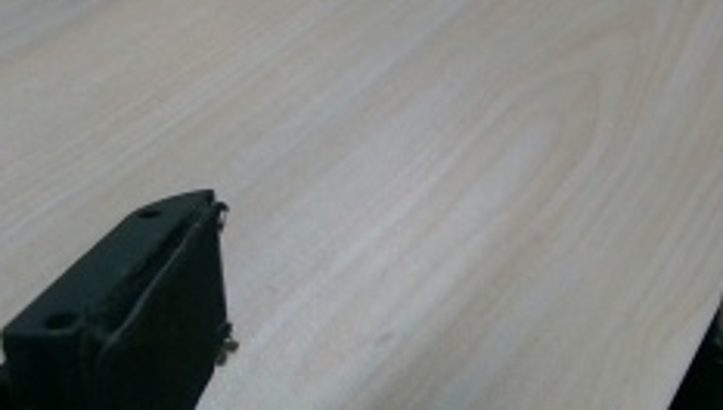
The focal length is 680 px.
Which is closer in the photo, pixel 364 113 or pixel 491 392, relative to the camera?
pixel 491 392

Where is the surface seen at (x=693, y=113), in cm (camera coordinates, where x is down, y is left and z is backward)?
(-2.8, -10.2, -19.7)

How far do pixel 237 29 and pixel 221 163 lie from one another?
51 millimetres

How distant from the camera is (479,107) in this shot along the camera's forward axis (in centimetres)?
19.2

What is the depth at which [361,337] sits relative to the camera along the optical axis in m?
0.149

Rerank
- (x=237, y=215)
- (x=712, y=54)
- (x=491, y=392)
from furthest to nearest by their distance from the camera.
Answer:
1. (x=712, y=54)
2. (x=237, y=215)
3. (x=491, y=392)

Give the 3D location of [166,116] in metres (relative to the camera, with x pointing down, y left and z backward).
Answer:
(-0.023, 0.051, -0.181)

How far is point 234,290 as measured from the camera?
15.4 centimetres

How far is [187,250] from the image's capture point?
0.274ft

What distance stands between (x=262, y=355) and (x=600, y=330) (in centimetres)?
7.7

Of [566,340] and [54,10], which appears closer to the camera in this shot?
[566,340]

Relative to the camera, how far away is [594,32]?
0.215 meters

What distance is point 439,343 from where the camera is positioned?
0.492ft

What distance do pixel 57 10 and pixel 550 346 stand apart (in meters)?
0.166

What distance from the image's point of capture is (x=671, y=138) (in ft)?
0.625

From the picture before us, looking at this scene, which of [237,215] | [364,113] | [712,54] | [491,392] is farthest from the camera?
[712,54]

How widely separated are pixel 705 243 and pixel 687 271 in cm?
1.1

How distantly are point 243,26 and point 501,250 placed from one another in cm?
10.3

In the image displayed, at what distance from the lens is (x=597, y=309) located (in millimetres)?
157

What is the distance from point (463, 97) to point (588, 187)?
0.144 ft

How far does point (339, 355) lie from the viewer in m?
0.146

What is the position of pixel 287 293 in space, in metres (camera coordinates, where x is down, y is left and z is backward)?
(0.019, 0.016, -0.152)

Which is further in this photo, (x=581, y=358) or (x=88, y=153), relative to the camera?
(x=88, y=153)
